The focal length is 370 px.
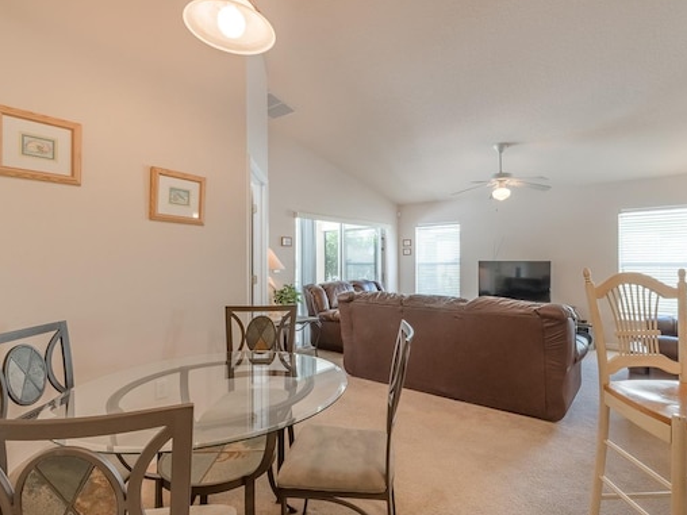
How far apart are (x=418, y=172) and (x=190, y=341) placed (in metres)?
4.29

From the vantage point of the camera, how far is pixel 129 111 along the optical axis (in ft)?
7.59

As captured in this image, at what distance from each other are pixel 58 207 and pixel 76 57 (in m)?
0.84

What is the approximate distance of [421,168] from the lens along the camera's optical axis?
18.2ft

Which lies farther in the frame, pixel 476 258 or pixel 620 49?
pixel 476 258

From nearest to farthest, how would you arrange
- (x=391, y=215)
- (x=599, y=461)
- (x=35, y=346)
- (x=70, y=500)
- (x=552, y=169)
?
(x=70, y=500), (x=599, y=461), (x=35, y=346), (x=552, y=169), (x=391, y=215)

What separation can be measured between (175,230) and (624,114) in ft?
13.9

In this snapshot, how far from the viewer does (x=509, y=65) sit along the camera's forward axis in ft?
10.1

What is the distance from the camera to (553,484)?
1.91 m

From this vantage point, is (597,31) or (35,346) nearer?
(35,346)

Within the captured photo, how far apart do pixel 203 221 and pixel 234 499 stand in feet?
5.88

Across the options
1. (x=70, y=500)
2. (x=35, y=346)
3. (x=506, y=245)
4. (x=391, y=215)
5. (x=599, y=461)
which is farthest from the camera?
(x=391, y=215)

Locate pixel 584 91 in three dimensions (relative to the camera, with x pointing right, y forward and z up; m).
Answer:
(2.18, 3.23, 1.50)

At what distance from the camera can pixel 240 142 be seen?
2956 mm

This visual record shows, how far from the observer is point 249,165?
305cm

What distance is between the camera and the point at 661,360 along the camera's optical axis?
1.55m

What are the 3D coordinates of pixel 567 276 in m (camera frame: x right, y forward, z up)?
(3.49, 5.57, -0.29)

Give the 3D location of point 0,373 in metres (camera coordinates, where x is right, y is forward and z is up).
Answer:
(-1.34, 1.48, -0.45)

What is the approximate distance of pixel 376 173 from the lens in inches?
239

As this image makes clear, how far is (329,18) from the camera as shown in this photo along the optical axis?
2.86 metres

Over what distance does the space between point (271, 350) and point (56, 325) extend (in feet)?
3.66

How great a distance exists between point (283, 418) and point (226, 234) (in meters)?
1.83

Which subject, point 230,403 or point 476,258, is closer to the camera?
point 230,403
